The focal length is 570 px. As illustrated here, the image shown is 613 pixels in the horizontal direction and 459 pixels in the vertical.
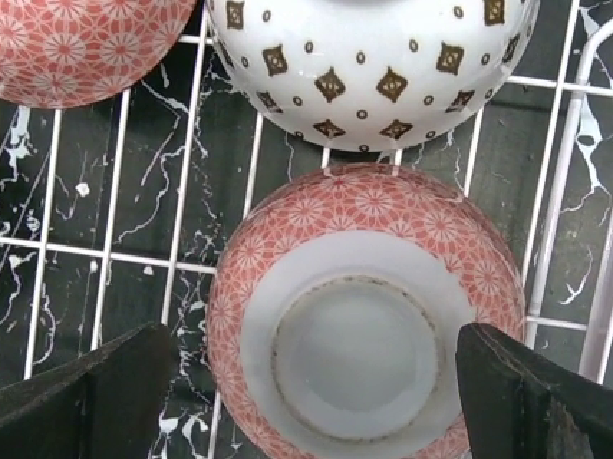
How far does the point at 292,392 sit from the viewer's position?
15.4 cm

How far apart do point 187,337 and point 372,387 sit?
0.137 m

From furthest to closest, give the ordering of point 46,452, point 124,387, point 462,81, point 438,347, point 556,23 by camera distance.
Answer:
point 556,23 > point 462,81 > point 438,347 > point 124,387 > point 46,452

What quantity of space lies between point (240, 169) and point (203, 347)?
0.276ft

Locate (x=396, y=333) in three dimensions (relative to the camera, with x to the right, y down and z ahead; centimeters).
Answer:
(2.5, 2.8, 15.0)

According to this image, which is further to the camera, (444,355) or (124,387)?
(444,355)

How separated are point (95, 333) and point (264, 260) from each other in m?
0.128

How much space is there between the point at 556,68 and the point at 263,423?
0.188 metres

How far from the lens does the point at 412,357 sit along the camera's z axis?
0.150 m

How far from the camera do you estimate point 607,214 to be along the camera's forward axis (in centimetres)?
23.6

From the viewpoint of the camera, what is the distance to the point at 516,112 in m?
0.241

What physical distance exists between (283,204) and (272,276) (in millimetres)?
27

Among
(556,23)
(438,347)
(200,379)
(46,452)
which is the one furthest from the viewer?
(200,379)

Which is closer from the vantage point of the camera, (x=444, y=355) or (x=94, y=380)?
(x=94, y=380)

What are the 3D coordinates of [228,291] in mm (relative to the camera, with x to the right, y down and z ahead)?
(-23, 19, 173)

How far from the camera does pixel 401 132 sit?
19.0cm

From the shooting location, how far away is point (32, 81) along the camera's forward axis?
0.664 feet

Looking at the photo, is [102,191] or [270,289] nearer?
[270,289]

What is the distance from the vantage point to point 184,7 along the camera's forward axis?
0.209 m

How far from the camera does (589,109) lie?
0.237 meters

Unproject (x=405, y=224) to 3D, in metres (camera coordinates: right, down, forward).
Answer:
(0.029, -0.001, 0.164)

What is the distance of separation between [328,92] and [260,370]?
3.33 inches

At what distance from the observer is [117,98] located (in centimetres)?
26.8
